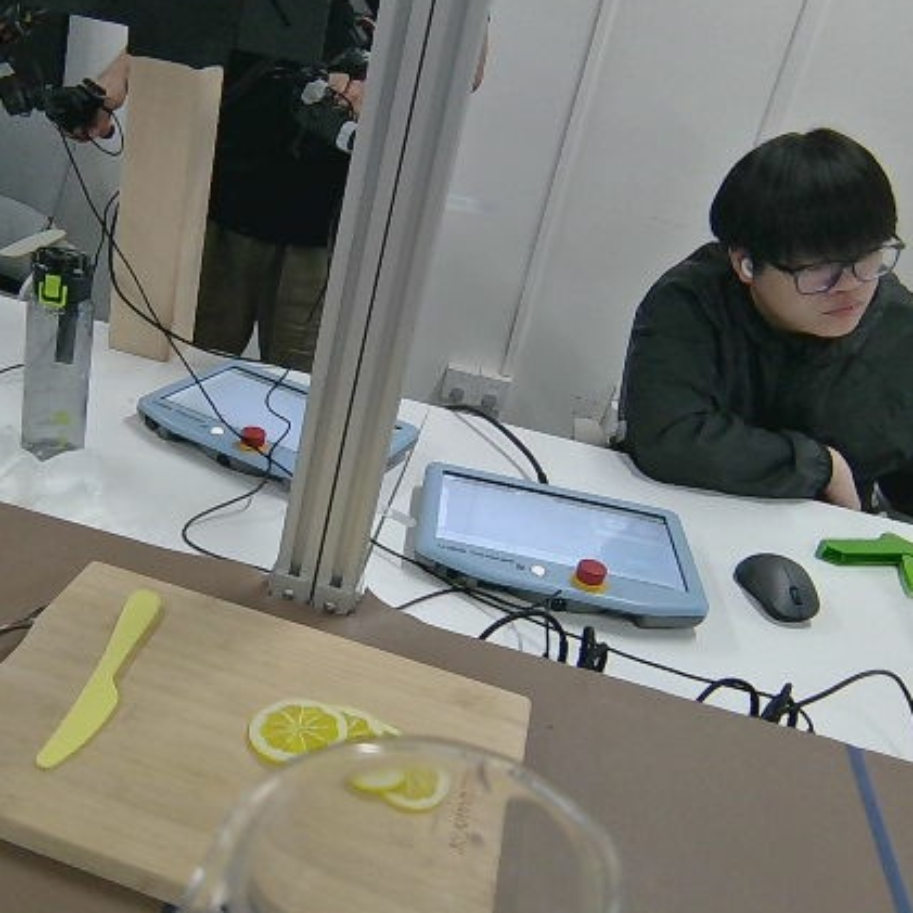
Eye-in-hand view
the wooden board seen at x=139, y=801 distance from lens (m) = 0.546
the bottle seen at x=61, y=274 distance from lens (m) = 1.006
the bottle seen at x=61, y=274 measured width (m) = 0.065
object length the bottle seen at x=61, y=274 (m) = 0.224
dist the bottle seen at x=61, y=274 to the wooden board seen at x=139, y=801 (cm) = 61.1
